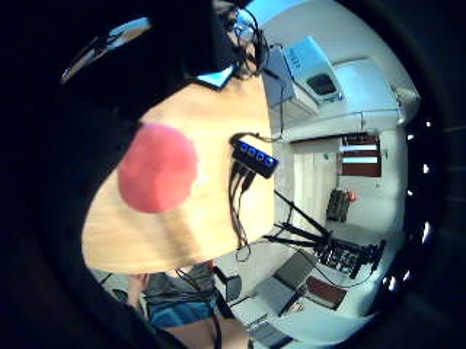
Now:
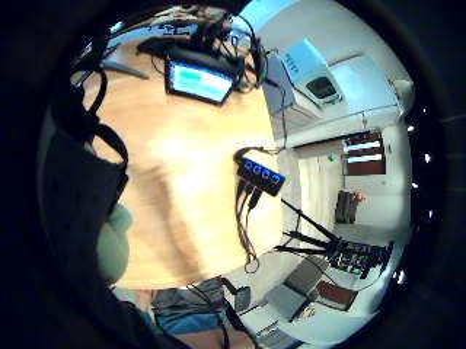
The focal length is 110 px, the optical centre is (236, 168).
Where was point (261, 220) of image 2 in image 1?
[253, 206]
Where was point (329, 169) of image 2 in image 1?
[324, 167]
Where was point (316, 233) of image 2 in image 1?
[307, 226]
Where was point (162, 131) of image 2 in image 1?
[161, 111]
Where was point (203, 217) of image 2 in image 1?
[196, 197]
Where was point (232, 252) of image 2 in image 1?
[223, 236]
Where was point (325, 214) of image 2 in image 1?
[317, 211]
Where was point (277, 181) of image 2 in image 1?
[271, 163]
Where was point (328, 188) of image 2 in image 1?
[321, 185]
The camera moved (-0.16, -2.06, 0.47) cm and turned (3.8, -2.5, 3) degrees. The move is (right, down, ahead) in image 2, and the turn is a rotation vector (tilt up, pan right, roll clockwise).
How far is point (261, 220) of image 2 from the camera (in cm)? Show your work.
Match in image 1: (253, 206)
Lens distortion: small
Without the rotation = (253, 206) rotated by (-3.8, 2.5, -3) degrees = (261, 214)
Parallax in y = 214 − 220 = -6 px, too small to triangulate
Depth ≈ 26.0 cm
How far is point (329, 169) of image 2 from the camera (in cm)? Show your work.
Match in image 1: (324, 167)
Lens distortion: too large to triangulate
Depth ≈ 175.5 cm
